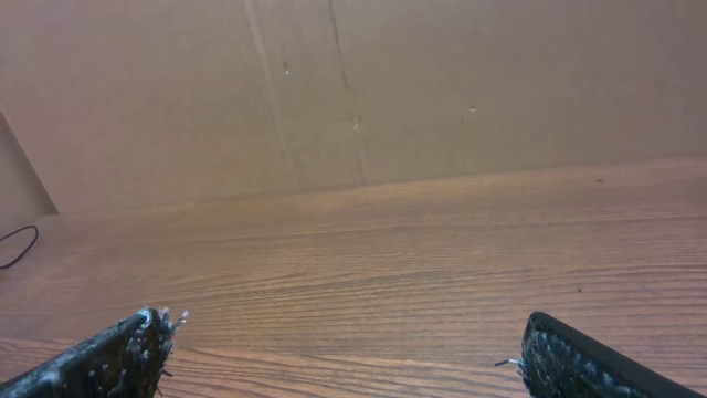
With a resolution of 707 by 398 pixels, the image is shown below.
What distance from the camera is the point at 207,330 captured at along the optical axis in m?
0.39

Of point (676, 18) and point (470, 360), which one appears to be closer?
point (470, 360)

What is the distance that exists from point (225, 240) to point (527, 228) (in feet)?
1.46

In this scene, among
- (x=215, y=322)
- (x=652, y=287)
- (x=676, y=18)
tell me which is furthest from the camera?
(x=676, y=18)

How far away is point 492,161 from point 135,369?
1.945ft

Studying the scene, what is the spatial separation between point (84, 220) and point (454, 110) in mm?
842

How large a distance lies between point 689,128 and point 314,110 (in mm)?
561

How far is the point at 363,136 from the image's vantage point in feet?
2.05

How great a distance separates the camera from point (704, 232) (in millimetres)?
369

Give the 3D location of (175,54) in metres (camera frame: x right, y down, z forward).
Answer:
(-0.317, -0.258, 0.643)

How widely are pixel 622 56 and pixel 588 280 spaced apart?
0.34 metres

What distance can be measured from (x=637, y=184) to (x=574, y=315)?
11.09 inches

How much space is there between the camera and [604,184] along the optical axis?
1.621 ft

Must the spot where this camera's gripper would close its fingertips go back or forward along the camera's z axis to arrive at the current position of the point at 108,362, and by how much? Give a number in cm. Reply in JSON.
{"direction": "back", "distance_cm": 2.4}

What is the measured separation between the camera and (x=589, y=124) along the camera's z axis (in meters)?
0.53

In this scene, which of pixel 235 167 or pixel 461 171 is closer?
pixel 461 171

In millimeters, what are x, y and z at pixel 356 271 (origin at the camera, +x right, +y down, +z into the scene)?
(7, 89, 433)

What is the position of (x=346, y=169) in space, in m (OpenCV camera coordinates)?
(-0.007, -0.051, 0.662)

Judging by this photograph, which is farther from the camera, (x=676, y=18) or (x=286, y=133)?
(x=286, y=133)

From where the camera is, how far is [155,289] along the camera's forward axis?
492 mm

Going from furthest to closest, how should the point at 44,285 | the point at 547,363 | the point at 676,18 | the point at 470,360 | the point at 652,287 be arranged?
the point at 44,285 > the point at 676,18 > the point at 652,287 > the point at 470,360 > the point at 547,363

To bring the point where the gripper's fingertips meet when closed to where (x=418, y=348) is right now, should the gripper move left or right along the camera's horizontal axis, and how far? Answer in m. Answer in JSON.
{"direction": "right", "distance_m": 0.060}

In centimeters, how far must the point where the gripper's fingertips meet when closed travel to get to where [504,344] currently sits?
25.7

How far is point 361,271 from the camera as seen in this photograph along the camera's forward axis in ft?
1.42

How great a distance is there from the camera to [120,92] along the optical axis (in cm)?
70.7

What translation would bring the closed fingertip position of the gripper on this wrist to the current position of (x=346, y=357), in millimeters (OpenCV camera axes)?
(-3, 109, 226)

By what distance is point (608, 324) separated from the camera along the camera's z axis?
0.29 m
